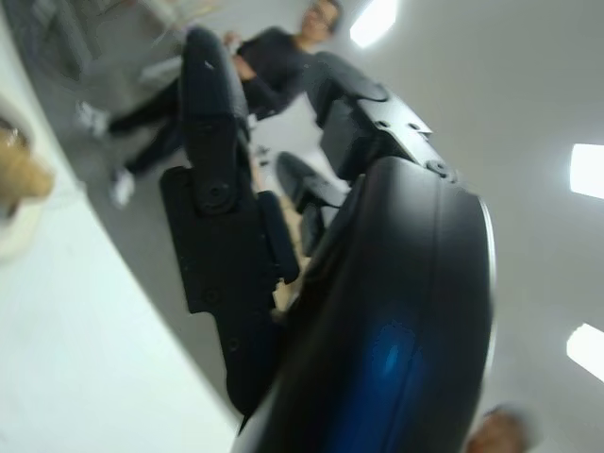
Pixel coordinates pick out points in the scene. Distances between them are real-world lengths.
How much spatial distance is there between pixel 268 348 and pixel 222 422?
66.6cm

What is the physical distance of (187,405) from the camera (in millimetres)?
523

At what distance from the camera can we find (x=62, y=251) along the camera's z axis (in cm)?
43.1

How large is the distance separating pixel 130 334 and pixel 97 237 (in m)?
0.18

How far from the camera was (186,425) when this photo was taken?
1.642 ft

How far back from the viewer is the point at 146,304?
0.54m

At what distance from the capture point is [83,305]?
0.42 m

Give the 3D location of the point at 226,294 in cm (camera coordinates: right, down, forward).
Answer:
(-1.7, 1.9, 7.5)

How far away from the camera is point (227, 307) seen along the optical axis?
0.246ft

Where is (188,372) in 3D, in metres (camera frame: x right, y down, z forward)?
(-0.206, 0.300, 0.563)

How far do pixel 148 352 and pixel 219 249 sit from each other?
527mm

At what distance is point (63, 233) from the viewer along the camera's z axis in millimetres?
448

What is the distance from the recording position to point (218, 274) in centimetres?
7.6

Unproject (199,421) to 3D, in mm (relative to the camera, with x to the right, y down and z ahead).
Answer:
(-174, 377, 532)

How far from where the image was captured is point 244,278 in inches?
2.97
